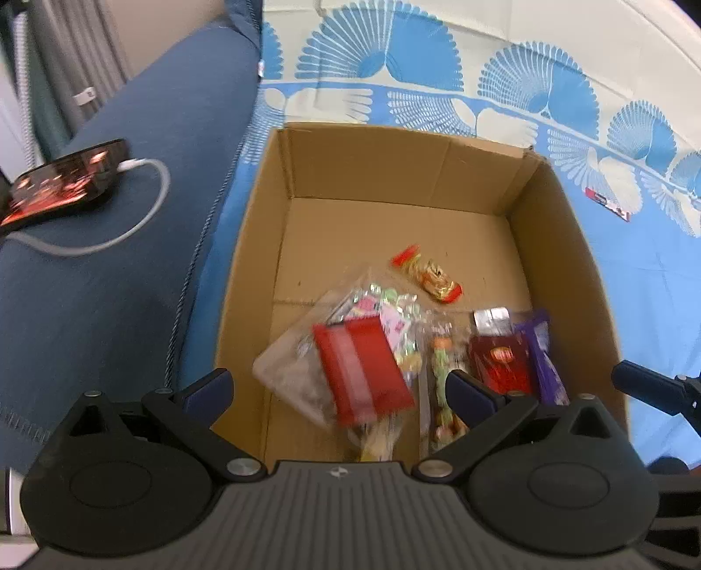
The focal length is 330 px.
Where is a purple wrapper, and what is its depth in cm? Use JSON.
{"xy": [543, 358], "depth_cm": 24.4}
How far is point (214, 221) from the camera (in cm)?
36.3
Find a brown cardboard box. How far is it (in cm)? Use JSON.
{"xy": [263, 246], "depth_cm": 26.4}
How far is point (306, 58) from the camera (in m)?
0.415
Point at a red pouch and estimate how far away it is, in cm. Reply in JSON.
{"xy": [498, 358], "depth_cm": 24.8}
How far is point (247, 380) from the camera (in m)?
0.217
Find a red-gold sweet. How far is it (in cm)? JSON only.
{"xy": [426, 276], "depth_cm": 31.0}
